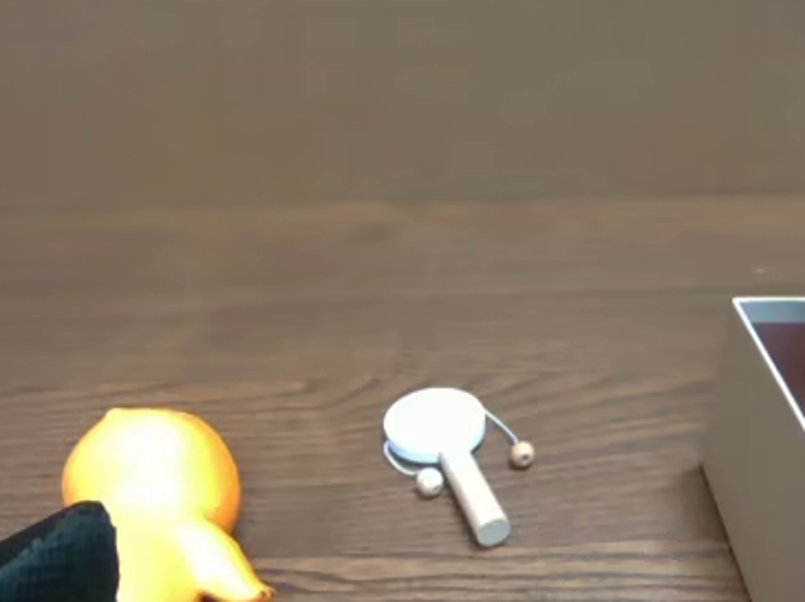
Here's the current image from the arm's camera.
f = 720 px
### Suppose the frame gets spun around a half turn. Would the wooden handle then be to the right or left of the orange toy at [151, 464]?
left

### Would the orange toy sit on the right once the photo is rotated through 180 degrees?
yes

